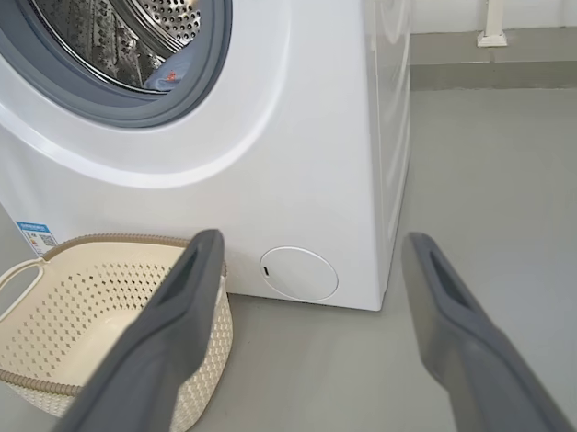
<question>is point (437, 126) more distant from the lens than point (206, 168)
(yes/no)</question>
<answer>yes</answer>
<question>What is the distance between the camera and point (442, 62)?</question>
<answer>~103.8 centimeters</answer>
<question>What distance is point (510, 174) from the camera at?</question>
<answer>~82.1 centimeters</answer>
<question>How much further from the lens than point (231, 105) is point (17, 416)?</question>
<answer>~12.9 centimeters</answer>
